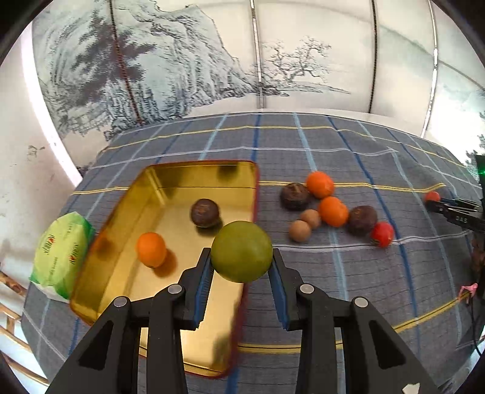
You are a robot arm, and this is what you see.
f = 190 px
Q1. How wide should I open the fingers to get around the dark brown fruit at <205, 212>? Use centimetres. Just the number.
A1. 3.7

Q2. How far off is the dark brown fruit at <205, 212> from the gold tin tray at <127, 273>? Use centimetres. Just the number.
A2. 12.8

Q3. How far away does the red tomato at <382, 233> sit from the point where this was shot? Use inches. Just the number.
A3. 6.7

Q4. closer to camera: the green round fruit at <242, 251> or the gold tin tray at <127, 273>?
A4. green round fruit

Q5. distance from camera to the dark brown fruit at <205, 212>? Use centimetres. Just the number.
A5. 21.9

